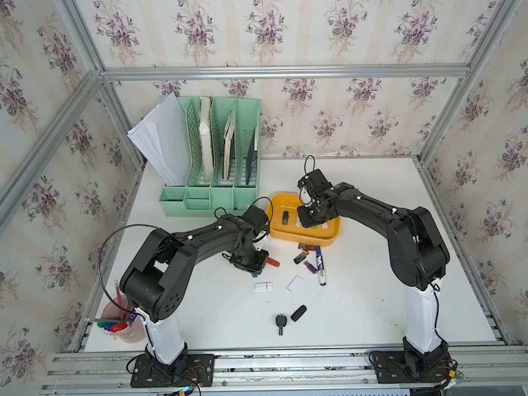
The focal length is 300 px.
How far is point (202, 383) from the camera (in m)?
0.723
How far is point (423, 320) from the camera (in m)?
0.601
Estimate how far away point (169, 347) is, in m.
0.608
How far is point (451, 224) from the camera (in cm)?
109.4
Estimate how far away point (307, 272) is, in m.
0.919
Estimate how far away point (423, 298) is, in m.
0.574
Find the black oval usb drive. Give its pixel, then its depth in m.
(299, 312), 0.835 m
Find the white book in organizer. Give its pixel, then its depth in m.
(207, 160), 1.044 m
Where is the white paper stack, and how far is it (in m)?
(161, 135), 0.965 m
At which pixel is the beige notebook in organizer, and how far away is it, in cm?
(229, 128), 102.7 cm
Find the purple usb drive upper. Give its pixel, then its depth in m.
(309, 266), 0.927 m
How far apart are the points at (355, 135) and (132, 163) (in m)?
0.922
